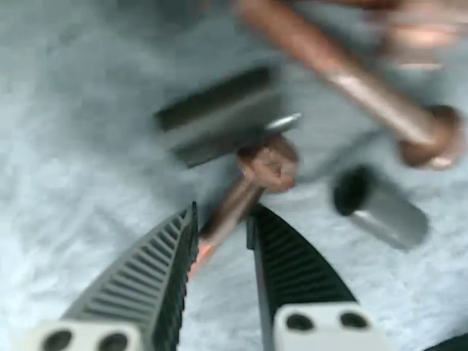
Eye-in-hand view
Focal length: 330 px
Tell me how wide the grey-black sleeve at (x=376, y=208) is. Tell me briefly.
Approximately 2.0 centimetres.
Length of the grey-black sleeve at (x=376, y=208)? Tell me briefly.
Maybe 4.3 centimetres.
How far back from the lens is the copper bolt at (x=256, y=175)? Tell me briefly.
It's roughly 11.3 centimetres from the lens.
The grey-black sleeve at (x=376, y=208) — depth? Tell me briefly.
I'd say 12.1 centimetres.
